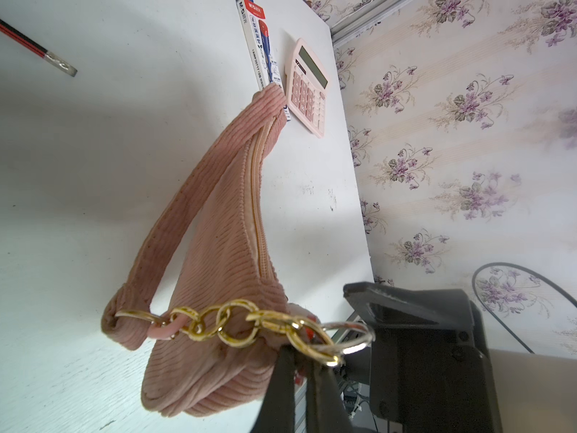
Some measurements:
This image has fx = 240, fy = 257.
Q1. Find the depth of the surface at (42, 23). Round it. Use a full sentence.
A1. Relative to the camera, the surface at (42, 23) sits at a depth of 21 cm.

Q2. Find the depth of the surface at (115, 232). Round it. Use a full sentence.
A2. Relative to the camera, the surface at (115, 232) sits at a depth of 23 cm.

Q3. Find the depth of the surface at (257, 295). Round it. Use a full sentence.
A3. Relative to the camera, the surface at (257, 295) sits at a depth of 11 cm.

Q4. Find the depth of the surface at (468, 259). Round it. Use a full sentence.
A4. Relative to the camera, the surface at (468, 259) sits at a depth of 63 cm.

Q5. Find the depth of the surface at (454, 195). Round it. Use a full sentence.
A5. Relative to the camera, the surface at (454, 195) sits at a depth of 63 cm.

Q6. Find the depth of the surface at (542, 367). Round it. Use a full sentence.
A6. Relative to the camera, the surface at (542, 367) sits at a depth of 12 cm.

